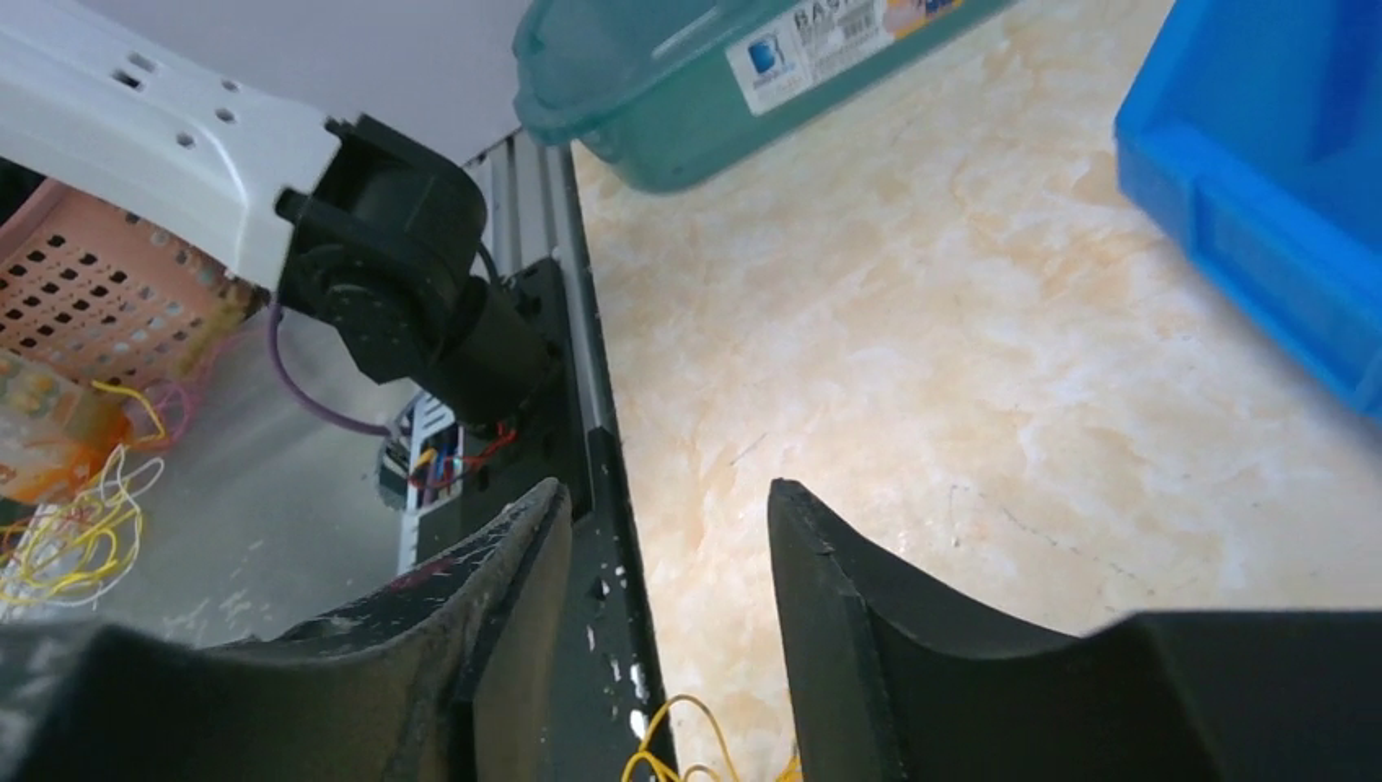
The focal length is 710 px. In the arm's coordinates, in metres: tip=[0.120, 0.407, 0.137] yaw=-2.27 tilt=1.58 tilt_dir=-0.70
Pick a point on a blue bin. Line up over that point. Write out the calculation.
Blue bin: pixel (1250, 118)
Going straight down, the gripper lands at: (843, 673)
Error right in the image: about 0.174 m
Error up in the image: about 0.135 m
Image right, in the arm's axes = (cos(yaw), sin(yaw)) = (cos(-2.27), sin(-2.27)) = (-0.644, -0.765)
Image up, in the arm's axes = (-sin(yaw), cos(yaw)) = (0.765, -0.644)
Move = error right * image right + error up * image up = 0.174 * (-0.644, -0.765) + 0.135 * (0.765, -0.644) = (-0.009, -0.220) m
New position = tip + move = (0.120, 0.407) + (-0.009, -0.220) = (0.111, 0.187) m
Length of the move = sqrt((-0.009)^2 + (-0.220)^2) = 0.220 m
Lined up to begin with (within 0.02 m)? 0.220 >= 0.02, so no
